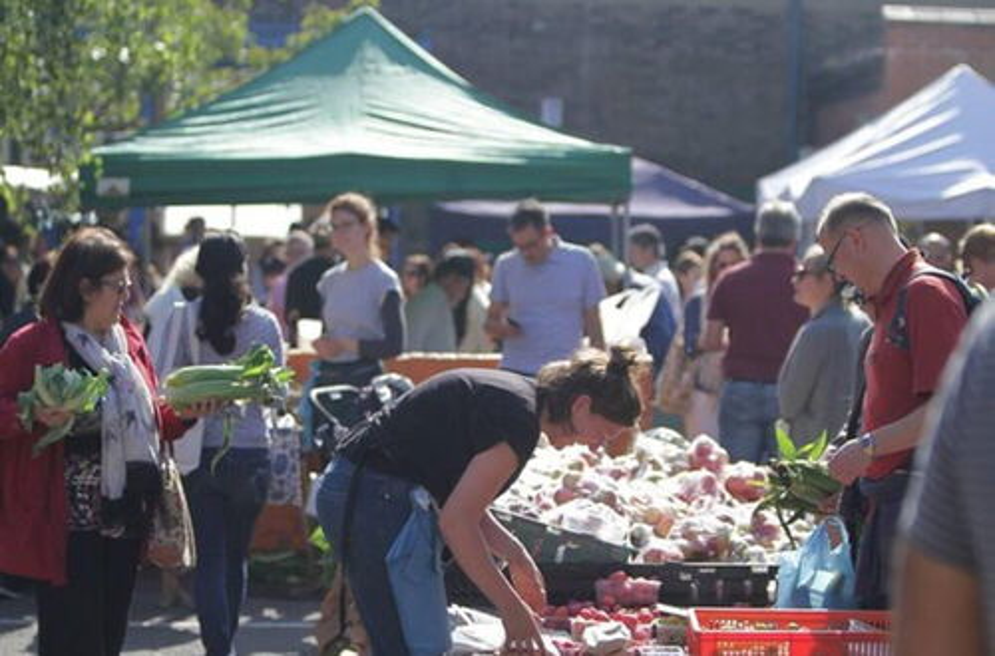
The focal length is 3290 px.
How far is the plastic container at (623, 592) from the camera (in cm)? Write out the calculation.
Endpoints: (595, 593), (659, 590)
Real span ≈ 21.3 cm
Span in pixels = √((659 − 595)² + (593 − 590)²) = 64 px
Depth = focal length × real span / span in pixels = 3290 × 21.3 / 64 = 1095.0 cm
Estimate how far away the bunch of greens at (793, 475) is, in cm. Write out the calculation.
Endpoints: (821, 433), (794, 542)
Real span ≈ 36.2 cm
Span in pixels = √((821 − 794)² + (542 − 433)²) = 112 px
Depth = focal length × real span / span in pixels = 3290 × 36.2 / 112 = 1063.4 cm
